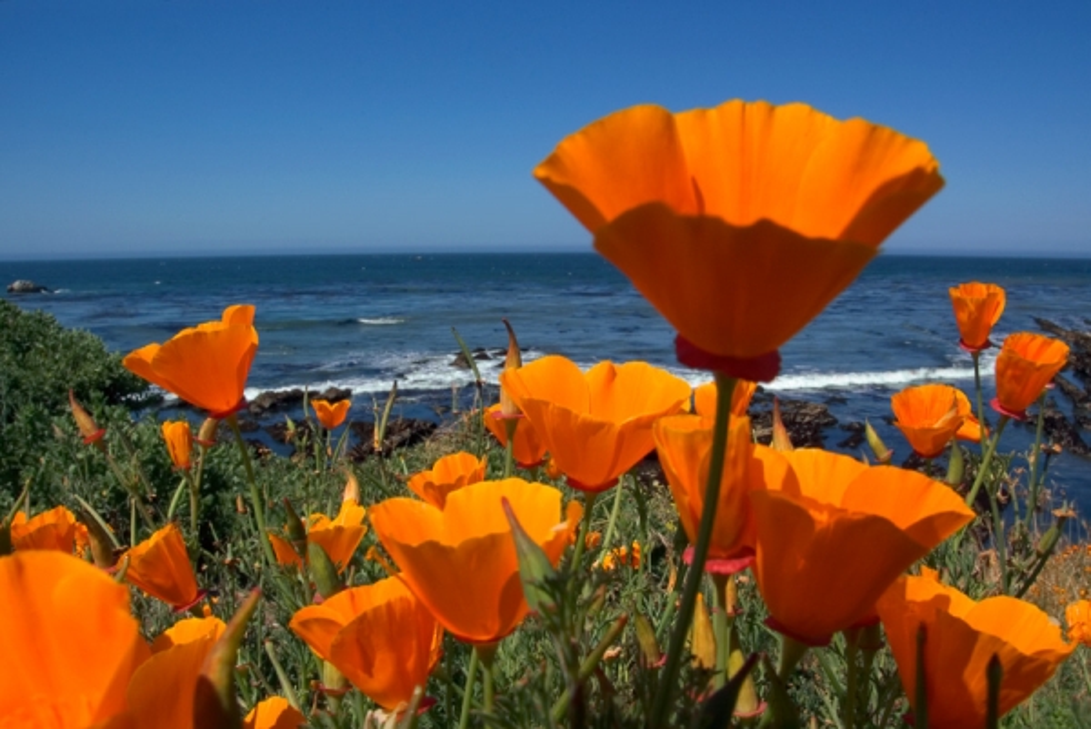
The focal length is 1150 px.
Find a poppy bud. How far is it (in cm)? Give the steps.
Location: (510, 364)
Endpoints: (508, 417), (510, 324)
Size in pixels = √((510 − 508)² + (417 − 324)²) = 93 px
Physical size ≈ 2.7 cm
Distance = focal length × physical size ÷ size in pixels = 1150 × 2.7 ÷ 93 = 33.4 cm
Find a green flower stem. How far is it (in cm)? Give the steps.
Location: (253, 491)
Endpoints: (233, 413), (273, 564)
Size in pixels = √((273 − 233)² + (564 − 413)²) = 156 px
Physical size ≈ 4.6 cm
Distance = focal length × physical size ÷ size in pixels = 1150 × 4.6 ÷ 156 = 33.9 cm
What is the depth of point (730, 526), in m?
0.219
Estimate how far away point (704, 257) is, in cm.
18.8
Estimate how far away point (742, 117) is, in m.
0.210
